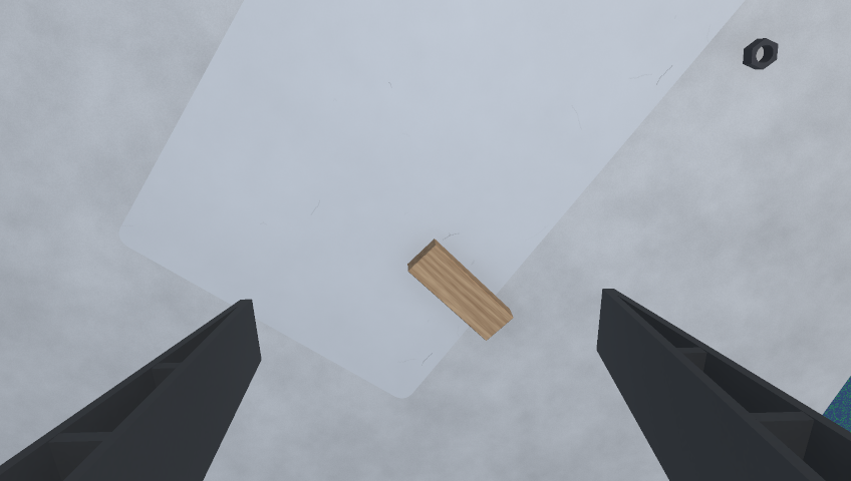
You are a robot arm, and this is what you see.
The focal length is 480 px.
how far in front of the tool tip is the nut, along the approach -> Approximately 0.222 m.
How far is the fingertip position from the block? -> Close to 0.228 m.
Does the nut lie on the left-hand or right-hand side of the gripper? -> From what I can see, right.
